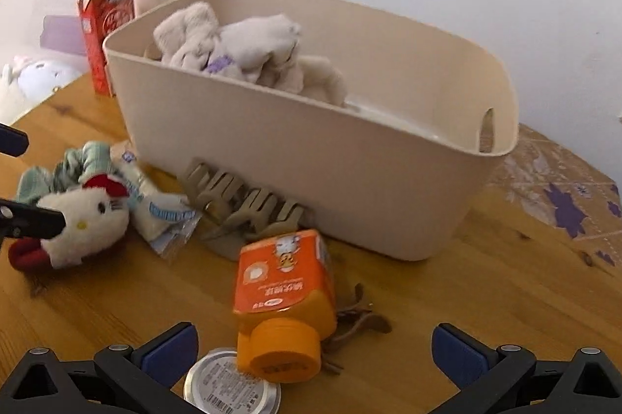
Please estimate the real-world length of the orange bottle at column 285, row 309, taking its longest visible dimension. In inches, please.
~3.3 inches
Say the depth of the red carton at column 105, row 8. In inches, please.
~11.1 inches
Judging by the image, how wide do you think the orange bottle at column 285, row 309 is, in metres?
~0.052 metres
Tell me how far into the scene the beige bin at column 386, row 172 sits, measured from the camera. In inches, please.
~7.7 inches
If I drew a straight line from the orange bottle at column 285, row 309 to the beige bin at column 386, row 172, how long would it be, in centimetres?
~9.0 centimetres
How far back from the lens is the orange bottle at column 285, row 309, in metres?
~0.179 metres
